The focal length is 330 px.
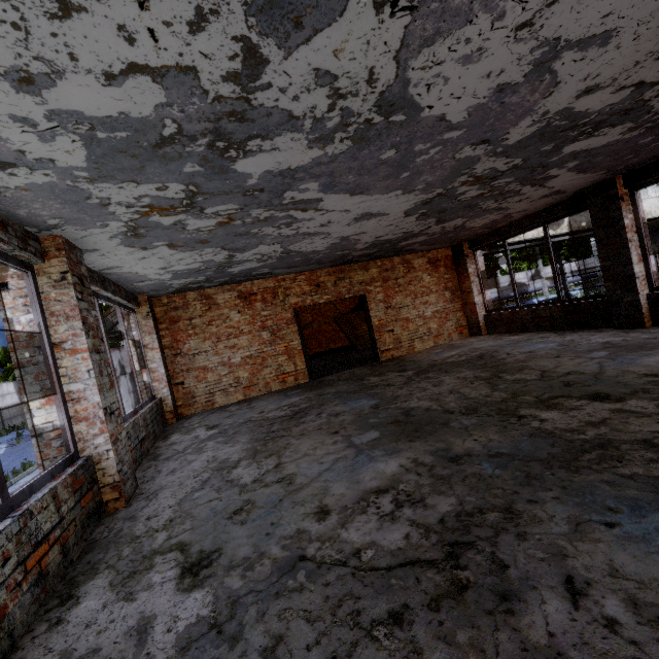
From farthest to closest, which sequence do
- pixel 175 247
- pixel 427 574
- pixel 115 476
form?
pixel 175 247 > pixel 115 476 > pixel 427 574

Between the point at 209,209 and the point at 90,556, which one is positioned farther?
the point at 209,209

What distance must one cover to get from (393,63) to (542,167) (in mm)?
4169

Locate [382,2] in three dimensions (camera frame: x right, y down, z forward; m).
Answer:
(0.29, -1.79, 1.80)

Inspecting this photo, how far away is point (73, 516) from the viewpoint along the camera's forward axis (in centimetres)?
306

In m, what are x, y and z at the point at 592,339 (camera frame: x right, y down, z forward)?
(5.53, 0.21, 6.93)

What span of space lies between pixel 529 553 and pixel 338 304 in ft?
59.3

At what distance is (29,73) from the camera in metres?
1.75

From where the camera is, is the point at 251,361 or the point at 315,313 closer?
the point at 251,361

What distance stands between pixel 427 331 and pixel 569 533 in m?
9.40

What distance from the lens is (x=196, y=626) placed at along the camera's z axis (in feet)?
6.32

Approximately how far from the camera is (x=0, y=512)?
93.3 inches

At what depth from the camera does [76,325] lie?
3.73 metres

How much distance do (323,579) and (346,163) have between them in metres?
3.69

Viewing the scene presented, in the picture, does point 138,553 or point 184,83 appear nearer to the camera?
point 184,83

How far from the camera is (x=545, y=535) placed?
201 cm

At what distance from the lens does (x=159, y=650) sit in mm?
1826

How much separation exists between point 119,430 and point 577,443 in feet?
16.5

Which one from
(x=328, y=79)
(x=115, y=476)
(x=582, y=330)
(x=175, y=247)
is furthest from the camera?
(x=582, y=330)

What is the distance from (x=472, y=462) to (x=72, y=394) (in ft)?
14.0

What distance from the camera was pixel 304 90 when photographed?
2.33 meters

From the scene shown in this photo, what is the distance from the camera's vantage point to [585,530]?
1.99 m

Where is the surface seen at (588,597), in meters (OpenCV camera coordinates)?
(1.24, 1.29, 1.58)
